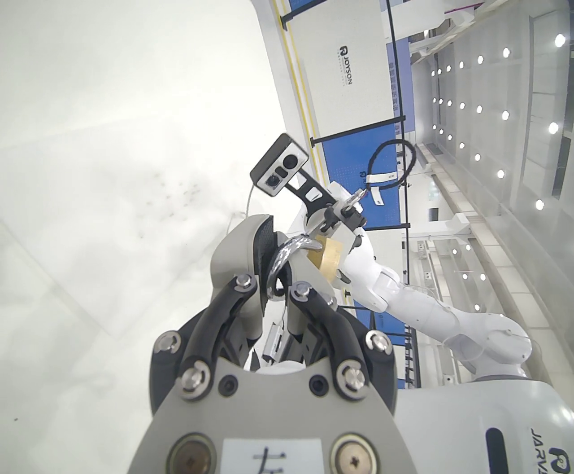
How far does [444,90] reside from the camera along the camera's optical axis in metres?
5.28

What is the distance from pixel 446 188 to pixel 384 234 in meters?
3.93

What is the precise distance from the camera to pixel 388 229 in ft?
9.45

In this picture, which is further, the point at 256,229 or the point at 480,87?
the point at 480,87

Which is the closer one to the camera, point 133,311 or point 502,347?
point 133,311

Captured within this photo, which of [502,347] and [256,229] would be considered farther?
[502,347]

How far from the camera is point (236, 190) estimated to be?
17.25 inches

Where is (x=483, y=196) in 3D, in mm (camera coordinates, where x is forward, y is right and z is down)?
(4621, 4630, -918)

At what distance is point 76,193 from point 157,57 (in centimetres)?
22.3

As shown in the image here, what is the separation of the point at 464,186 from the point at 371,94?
4676mm

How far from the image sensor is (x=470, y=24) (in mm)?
3284

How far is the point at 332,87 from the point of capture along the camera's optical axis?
238.4 cm

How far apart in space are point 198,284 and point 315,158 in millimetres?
2754

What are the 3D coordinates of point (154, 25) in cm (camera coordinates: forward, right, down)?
(27.5, -17.4, -29.6)

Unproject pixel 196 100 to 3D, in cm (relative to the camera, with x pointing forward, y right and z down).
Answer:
(34.3, -13.6, -22.4)

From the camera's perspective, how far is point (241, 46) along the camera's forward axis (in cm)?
45.7

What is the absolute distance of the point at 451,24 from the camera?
137.33 inches

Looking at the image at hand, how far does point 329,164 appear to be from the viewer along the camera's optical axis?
9.405 ft

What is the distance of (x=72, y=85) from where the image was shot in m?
0.20

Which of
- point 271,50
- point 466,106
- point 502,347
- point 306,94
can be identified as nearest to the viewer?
point 502,347

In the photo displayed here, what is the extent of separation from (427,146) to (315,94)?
554.7 centimetres

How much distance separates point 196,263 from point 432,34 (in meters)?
6.80

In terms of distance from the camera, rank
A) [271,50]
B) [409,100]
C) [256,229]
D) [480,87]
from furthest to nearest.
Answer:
[480,87], [409,100], [271,50], [256,229]
